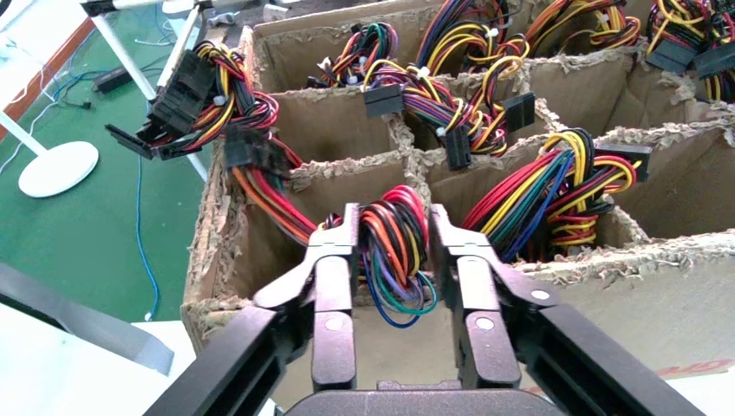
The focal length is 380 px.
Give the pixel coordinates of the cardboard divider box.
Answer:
(606, 321)

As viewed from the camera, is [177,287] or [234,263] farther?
[177,287]

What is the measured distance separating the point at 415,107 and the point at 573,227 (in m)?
0.113

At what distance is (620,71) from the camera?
0.277 metres

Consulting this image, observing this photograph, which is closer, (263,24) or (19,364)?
(263,24)

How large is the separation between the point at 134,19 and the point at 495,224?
12.825 feet

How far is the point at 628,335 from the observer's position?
0.182 m

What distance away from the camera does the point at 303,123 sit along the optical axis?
0.954 ft

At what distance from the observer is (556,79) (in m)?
0.275

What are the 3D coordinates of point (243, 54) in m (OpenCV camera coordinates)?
(-0.097, -0.121, 0.288)

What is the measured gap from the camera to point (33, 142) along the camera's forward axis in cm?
195.7

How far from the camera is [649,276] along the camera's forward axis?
151mm

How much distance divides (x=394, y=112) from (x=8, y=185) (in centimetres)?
262.2

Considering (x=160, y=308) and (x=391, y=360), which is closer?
(x=391, y=360)

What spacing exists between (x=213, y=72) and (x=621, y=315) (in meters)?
0.249

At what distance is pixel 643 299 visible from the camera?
0.162 metres

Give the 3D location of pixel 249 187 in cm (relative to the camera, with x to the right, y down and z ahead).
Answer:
(-6.5, -1.3, 20.3)

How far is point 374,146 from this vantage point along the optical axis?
30.7cm
